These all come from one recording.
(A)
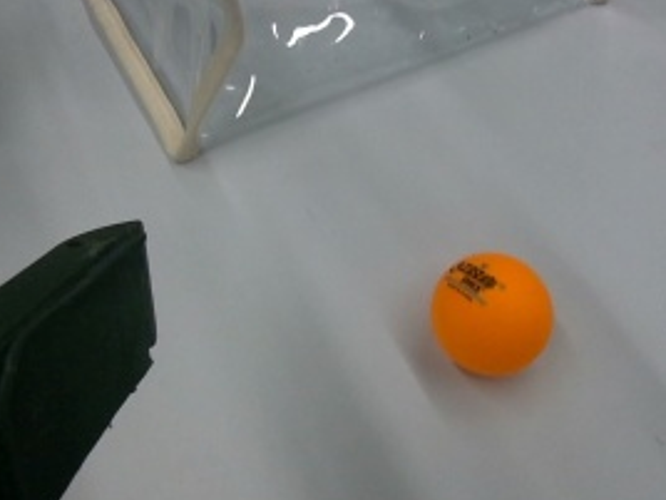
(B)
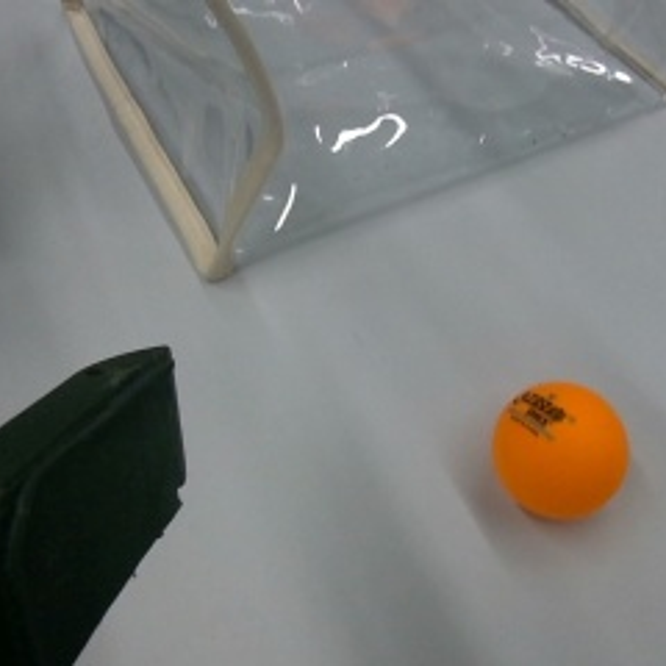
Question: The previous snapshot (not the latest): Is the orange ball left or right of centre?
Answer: Right.

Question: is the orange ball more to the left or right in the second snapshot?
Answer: Right.

